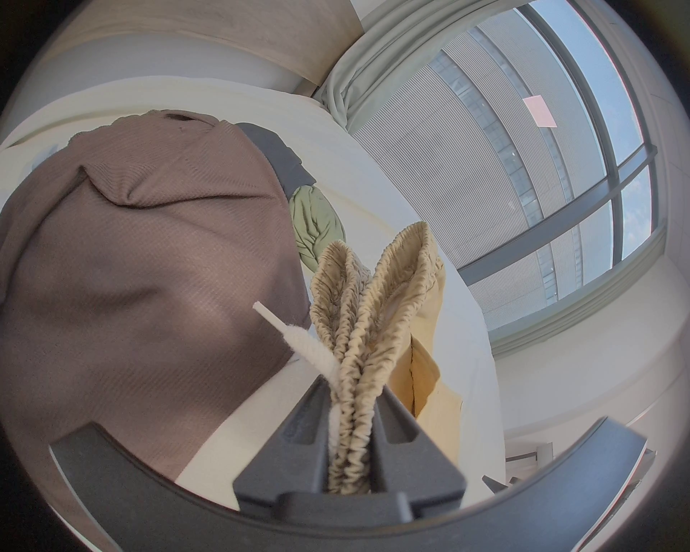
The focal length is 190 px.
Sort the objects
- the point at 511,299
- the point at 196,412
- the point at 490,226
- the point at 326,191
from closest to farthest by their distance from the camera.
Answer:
the point at 196,412, the point at 326,191, the point at 490,226, the point at 511,299

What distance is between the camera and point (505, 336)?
1.311 metres

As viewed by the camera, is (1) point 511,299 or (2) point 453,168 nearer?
(2) point 453,168

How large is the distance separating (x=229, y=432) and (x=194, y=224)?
0.158 meters

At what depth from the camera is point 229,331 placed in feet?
0.386

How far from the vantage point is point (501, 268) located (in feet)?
3.672

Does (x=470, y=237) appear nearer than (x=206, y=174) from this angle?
No

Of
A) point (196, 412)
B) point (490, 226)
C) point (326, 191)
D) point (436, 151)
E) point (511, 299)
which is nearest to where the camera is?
point (196, 412)

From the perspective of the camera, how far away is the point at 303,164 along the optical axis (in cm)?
33.1

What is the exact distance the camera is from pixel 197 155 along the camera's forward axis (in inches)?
4.51

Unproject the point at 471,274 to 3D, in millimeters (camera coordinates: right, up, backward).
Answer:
(957, 17, -1255)

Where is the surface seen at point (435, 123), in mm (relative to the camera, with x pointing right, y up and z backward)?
(522, 884, -823)

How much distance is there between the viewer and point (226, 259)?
0.127 metres

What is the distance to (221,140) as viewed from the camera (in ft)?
0.456

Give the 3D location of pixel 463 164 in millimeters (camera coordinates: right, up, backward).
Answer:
(739, 703, -933)

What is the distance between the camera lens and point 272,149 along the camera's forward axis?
205mm

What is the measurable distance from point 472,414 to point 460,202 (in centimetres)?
119.6

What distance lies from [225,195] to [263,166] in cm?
7.3

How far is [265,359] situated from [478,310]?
1.498 metres

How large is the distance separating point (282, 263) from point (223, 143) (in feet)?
0.458

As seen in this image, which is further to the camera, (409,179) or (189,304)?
(409,179)

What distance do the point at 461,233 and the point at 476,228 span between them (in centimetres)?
11.4

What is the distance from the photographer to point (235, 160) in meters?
0.150
